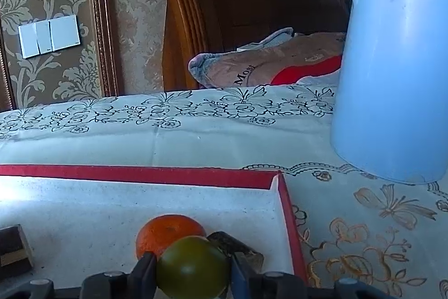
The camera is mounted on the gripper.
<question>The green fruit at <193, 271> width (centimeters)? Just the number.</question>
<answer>2.9</answer>
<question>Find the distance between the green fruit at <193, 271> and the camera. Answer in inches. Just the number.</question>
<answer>5.2</answer>
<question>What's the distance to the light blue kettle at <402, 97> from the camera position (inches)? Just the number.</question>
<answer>10.5</answer>
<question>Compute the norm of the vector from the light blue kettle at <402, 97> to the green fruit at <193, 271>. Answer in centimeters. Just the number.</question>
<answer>26.3</answer>
